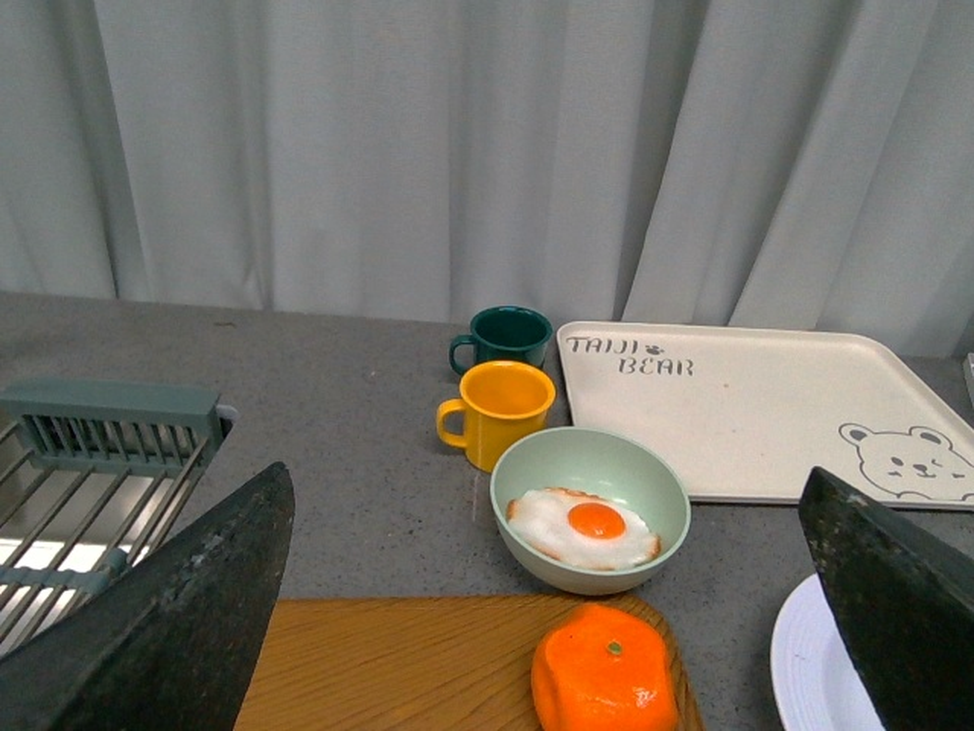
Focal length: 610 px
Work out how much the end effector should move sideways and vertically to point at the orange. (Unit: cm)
right: 5, then down: 20
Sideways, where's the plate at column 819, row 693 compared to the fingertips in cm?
right: 17
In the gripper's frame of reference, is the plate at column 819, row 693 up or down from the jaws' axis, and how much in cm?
down: 25
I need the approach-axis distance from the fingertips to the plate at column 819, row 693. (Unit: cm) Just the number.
12
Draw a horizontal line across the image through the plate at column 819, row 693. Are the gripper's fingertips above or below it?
above
